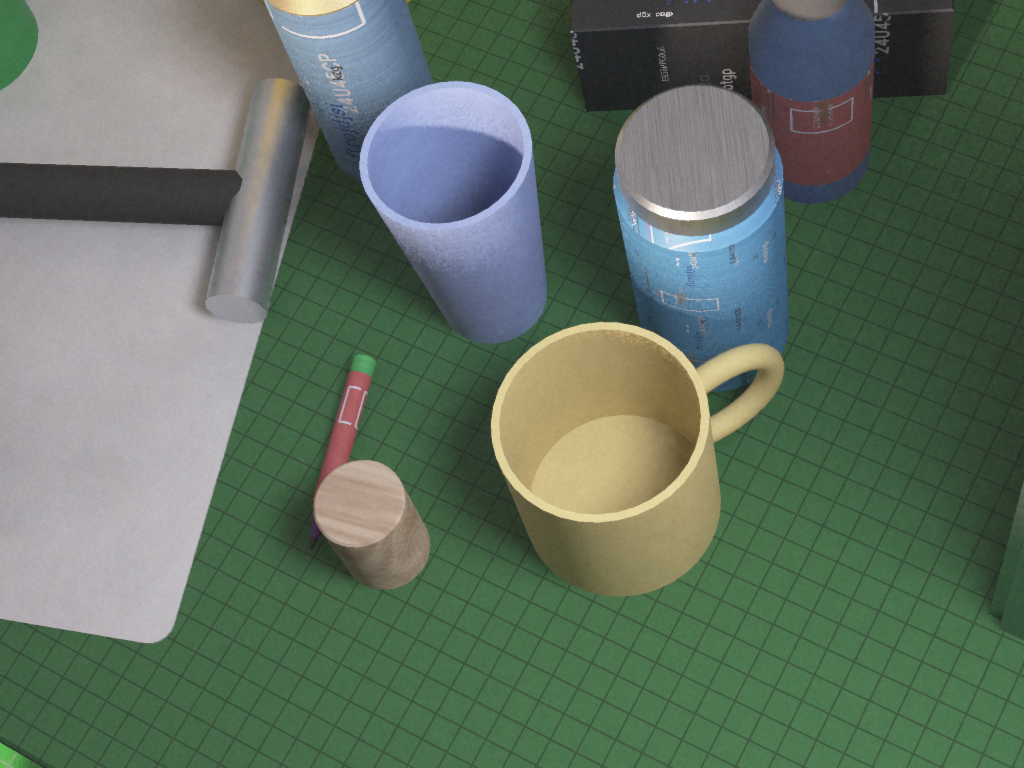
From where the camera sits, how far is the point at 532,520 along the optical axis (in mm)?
665

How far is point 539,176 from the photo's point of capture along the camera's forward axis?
0.796m

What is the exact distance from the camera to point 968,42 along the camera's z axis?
0.791m

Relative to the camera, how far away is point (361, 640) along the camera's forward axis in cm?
71.6

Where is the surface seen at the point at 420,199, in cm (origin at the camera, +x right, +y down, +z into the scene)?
(-3.7, -7.5, 73.0)

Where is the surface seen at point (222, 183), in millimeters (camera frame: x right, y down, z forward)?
(-127, -88, 789)

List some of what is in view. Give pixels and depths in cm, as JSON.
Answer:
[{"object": "cup", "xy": [458, 177], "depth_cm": 73.4}, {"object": "pen", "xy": [346, 423], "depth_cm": 74.7}]

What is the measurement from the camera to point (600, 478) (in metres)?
0.725

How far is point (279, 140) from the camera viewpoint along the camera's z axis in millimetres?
795

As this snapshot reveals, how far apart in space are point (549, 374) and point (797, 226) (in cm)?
14.7

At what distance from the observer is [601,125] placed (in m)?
0.803

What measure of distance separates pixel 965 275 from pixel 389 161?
242 millimetres

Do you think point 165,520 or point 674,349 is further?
point 165,520

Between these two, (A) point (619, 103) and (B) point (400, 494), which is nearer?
(B) point (400, 494)

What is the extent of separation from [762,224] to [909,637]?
0.172 m

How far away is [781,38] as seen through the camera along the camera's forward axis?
682 millimetres

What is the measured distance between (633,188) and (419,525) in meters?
0.170

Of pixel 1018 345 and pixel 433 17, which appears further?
pixel 433 17
